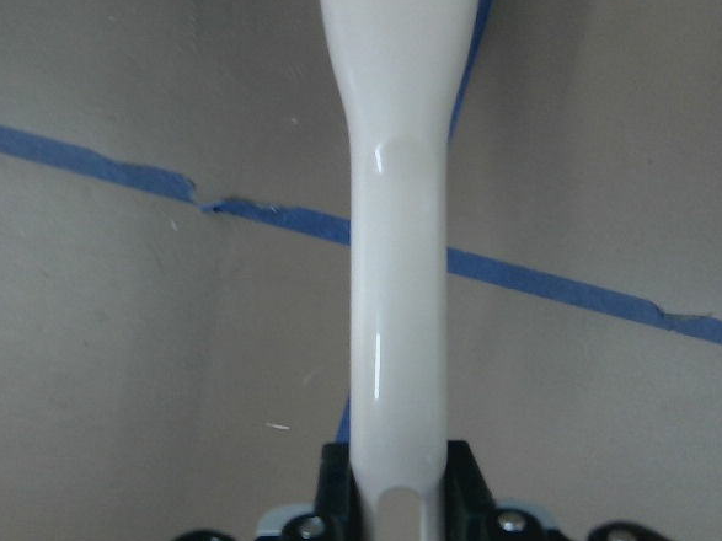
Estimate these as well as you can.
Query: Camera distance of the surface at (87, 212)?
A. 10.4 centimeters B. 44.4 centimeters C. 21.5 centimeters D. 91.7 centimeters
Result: C
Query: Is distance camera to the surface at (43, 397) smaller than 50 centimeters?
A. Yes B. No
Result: A
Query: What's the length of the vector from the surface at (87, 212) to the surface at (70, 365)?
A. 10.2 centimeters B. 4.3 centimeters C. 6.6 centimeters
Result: C
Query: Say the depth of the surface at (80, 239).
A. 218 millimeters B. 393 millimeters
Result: A
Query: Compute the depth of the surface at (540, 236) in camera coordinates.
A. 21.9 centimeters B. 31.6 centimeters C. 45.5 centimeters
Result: A
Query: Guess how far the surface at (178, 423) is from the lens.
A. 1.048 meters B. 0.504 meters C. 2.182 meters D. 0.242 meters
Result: D
